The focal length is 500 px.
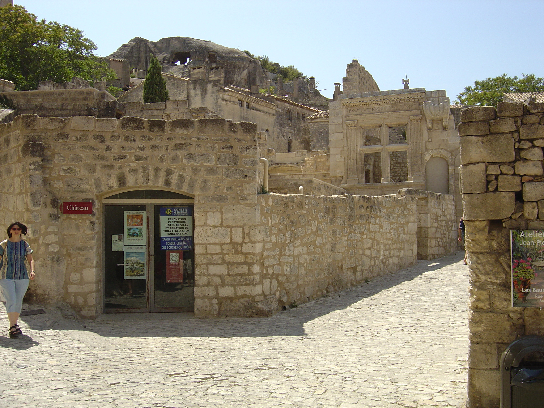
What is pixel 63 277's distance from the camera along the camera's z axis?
277 inches

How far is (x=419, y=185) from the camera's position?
20.8 meters

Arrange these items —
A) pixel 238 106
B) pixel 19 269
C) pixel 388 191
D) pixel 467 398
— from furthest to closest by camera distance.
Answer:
pixel 238 106 → pixel 388 191 → pixel 19 269 → pixel 467 398

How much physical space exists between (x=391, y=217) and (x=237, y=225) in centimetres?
533

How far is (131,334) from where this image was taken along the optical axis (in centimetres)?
623

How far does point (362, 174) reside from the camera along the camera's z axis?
851 inches

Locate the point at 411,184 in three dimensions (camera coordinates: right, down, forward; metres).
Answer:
(5.88, -0.82, 21.05)

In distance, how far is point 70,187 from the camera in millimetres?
7113

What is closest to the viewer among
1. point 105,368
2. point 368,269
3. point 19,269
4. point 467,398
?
point 467,398

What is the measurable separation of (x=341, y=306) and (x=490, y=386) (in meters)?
4.24

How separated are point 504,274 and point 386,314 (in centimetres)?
368

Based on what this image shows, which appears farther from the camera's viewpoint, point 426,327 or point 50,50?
point 50,50

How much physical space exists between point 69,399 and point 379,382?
2603mm

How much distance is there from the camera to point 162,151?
725 centimetres

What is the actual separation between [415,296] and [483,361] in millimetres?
4979

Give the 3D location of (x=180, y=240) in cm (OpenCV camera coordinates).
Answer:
(-138, 55, 753)

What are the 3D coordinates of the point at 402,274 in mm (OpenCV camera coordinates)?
(2919, 1586, 11203)

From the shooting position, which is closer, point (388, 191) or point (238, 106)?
point (388, 191)

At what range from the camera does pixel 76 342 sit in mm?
5605

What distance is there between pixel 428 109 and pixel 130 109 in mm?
12956

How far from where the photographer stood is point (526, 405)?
348 centimetres

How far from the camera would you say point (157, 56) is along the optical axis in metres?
52.0
